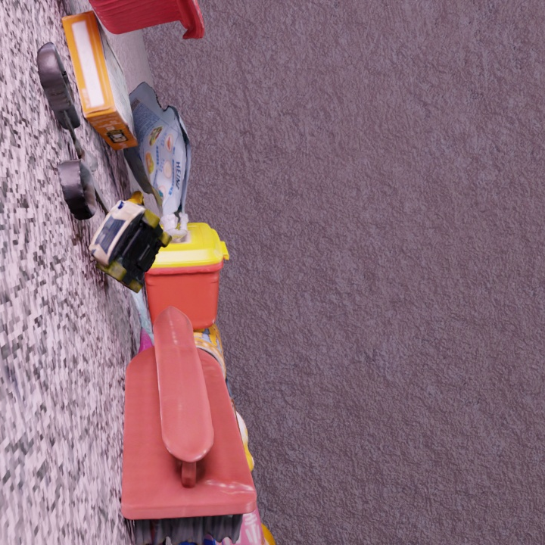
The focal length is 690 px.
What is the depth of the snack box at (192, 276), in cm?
63.5
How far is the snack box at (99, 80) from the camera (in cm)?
56.9
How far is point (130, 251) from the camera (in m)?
0.38
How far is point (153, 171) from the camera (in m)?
0.63
